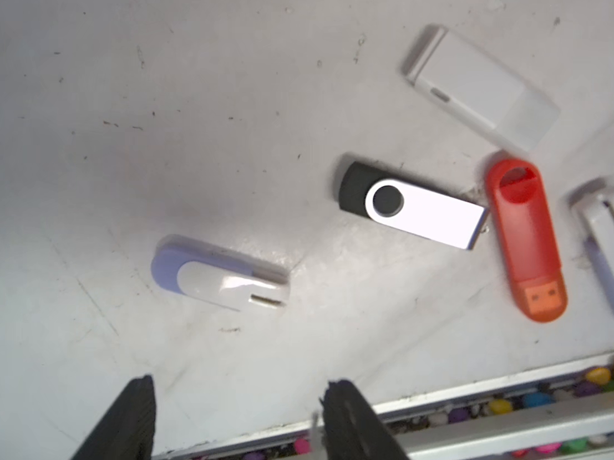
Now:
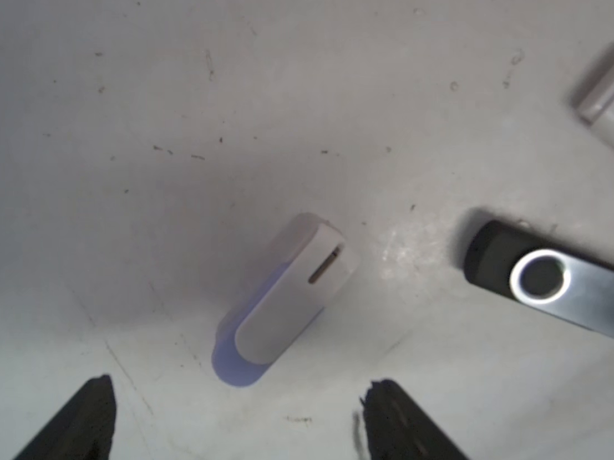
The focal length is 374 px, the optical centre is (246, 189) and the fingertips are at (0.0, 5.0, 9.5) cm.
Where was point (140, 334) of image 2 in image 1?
[103, 270]
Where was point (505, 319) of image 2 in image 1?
[373, 237]
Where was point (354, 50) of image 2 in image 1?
[245, 40]
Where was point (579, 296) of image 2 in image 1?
[415, 213]
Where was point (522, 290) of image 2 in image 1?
[375, 211]
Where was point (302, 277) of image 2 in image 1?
[225, 216]
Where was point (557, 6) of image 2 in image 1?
[385, 1]
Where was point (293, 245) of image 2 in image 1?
[216, 192]
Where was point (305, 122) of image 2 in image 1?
[215, 96]
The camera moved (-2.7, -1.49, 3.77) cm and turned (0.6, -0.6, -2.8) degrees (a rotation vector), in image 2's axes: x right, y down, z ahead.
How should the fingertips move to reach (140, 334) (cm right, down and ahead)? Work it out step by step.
Same point in image 1: (103, 270)
Lens distortion: small
With the camera's turn undone = (103, 270) rotated by (-0.6, 0.6, 2.8) degrees = (103, 267)
Disparity in y = 267 - 334 = -67 px
Pixels from centre = 267 - 189 = 78 px
Depth = (focal length * move down - pixels from centre * move ahead) / disparity = (374 * (-1.49) - 78 * 3.77) / (-67) = (-557.26 - 294.06) / (-67) = -851.32 / (-67) = 12.7 cm
Right of the camera: about -3.6 cm
Down from the camera: about 4.6 cm
Offset = (right, down, depth) - fingertips = (-3.6, 4.6, 12.7) - (0.0, 5.0, 9.5) = (-3.6, -0.4, 3.2) cm
Between the fingers? no
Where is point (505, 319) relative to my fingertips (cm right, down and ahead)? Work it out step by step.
Same point in image 1: (373, 237)
Lens distortion: small
With the camera's turn undone = (373, 237) rotated by (-0.6, 0.6, 2.8) degrees = (375, 247)
Disparity in x = 375 - 505 = -130 px
Pixels from centre = 375 - 246 = 129 px
Depth = (focal length * move right - pixels from centre * move ahead) / disparity = (374 * (-2.7) - 129 * 3.77) / (-130) = (-1009.8 - 486.33) / (-130) = -1496.13 / (-130) = 11.5 cm
Right of the camera: about 8.0 cm
Down from the camera: about 3.8 cm
Offset = (right, down, depth) - fingertips = (8.0, 3.8, 11.5) - (0.0, 5.0, 9.5) = (8.0, -1.2, 2.0) cm
Between the fingers? no
